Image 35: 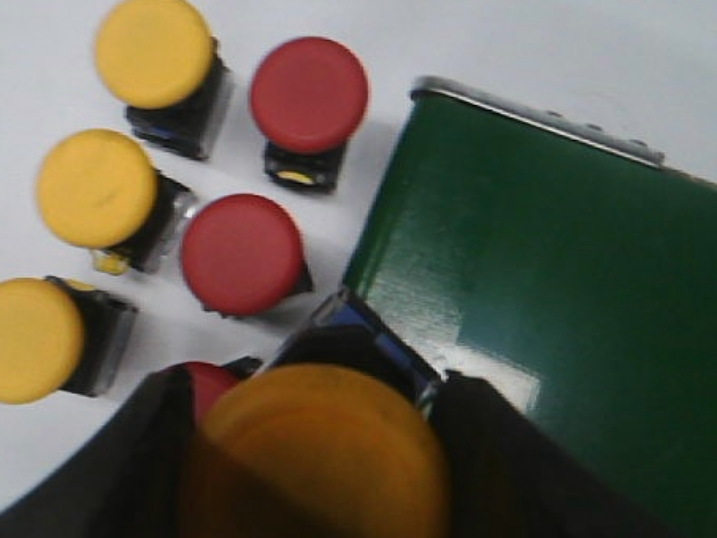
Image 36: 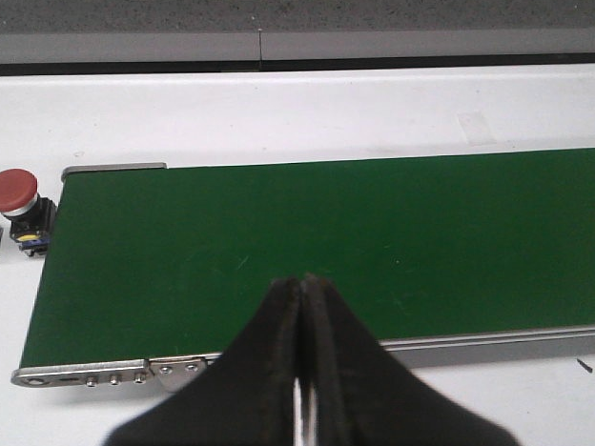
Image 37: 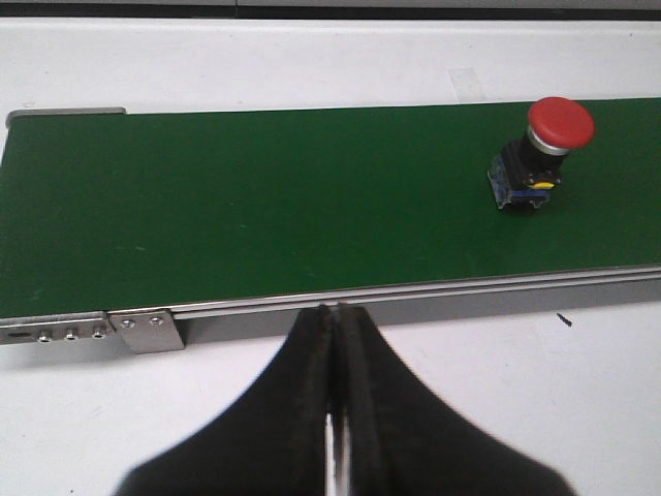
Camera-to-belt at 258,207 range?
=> 13.1 inches
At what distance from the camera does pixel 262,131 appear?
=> 14.4 inches
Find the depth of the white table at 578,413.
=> 13.8 inches
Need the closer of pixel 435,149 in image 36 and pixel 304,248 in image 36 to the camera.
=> pixel 304,248 in image 36
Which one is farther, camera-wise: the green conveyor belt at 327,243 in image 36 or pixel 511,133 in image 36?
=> pixel 511,133 in image 36
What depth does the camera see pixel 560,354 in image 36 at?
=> 14.5 inches
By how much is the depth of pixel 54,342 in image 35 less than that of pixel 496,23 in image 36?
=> 10.5 inches
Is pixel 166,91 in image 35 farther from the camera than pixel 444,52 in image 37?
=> nope
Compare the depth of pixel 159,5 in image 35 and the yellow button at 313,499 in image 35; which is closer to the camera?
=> the yellow button at 313,499 in image 35
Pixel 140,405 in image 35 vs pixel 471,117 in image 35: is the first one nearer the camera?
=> yep
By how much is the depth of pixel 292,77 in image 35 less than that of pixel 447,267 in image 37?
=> 3.0 inches
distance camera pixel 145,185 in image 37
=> 13.0 inches
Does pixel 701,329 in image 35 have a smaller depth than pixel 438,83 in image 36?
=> yep
